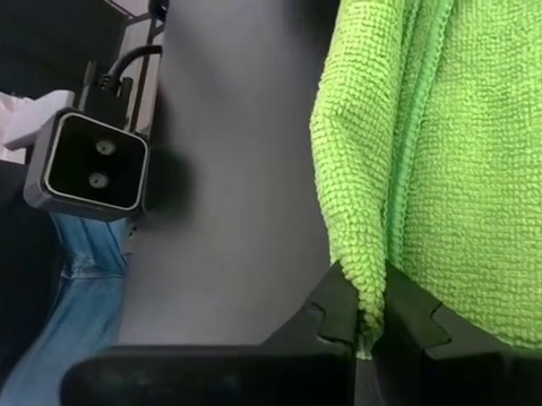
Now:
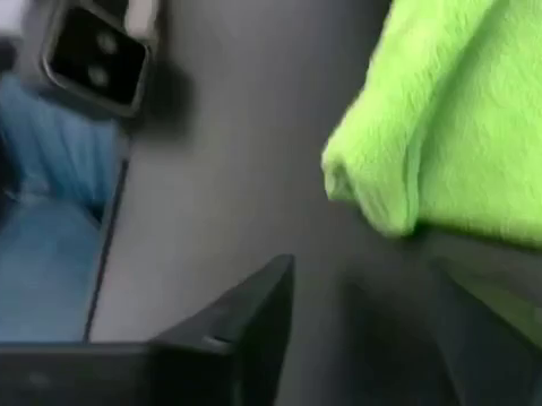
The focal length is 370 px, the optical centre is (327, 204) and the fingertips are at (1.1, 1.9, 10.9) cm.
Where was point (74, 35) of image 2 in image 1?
[72, 149]
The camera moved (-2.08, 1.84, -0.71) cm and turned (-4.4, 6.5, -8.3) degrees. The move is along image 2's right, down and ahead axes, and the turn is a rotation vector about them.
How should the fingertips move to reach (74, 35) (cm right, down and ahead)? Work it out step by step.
In image 1: (72, 149)
Lens distortion: small
Corrected for the turn = (72, 149) rotated by (4.4, -6.5, 8.3) degrees = (13, 69)
Disparity in x = 13 - 74 = -61 px
Pixels from centre = 13 - 327 = -314 px
Depth = (focal length · move right - pixels from centre · move ahead) / disparity = (370 · (-2.08) - (-314) · (-0.71)) / (-61) = (-769.6 - 222.94) / (-61) = -992.54 / (-61) = 16.3 cm
Right of the camera ≈ -11.3 cm
Down from the camera ≈ -7.6 cm
Offset = (right, down, depth) - fingertips = (-11.3, -7.6, 16.3) - (1.1, 1.9, 10.9) = (-12.4, -9.5, 5.4) cm
Is that point where the fingertips would close? no
